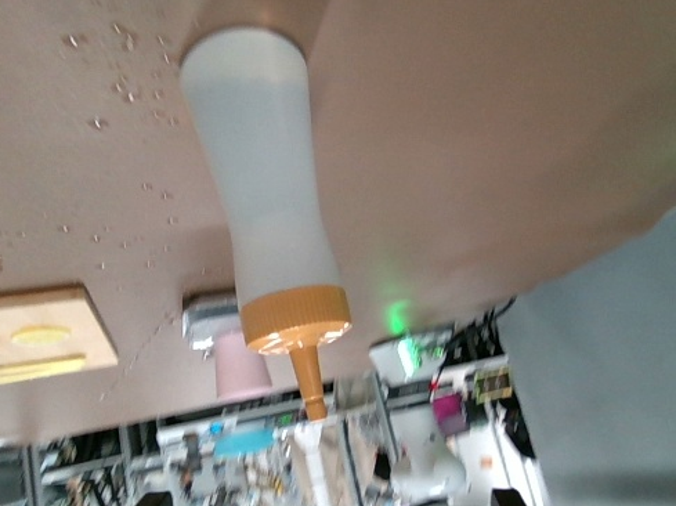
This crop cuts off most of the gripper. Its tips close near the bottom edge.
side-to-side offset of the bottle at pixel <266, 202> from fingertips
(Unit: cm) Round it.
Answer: left: 4 centimeters
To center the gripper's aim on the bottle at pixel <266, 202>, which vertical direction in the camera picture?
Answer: up
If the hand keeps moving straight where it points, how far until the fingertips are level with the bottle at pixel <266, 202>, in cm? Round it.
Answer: 12 centimeters
